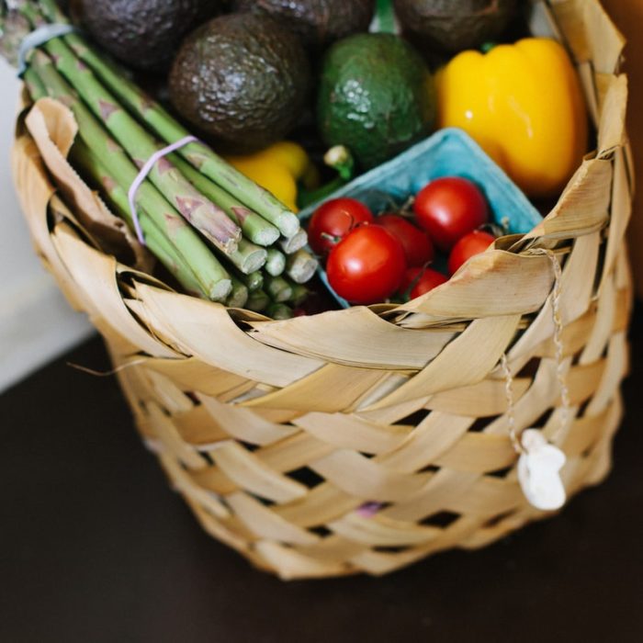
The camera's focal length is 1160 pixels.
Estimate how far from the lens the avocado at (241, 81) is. The estimated depth of the avocado at (241, 81) from the camera is 610 millimeters.
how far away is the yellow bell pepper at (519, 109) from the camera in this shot Looking through the camera, the yellow bell pepper at (519, 109) is about 645 millimeters away.
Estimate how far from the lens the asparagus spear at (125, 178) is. The estimated depth of the asparagus spear at (125, 178) from the camera is 600 millimeters.
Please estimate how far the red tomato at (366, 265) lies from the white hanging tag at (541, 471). A straight line from the red tomato at (366, 265) to the white hanging tag at (541, 471) would be 132 millimeters long.
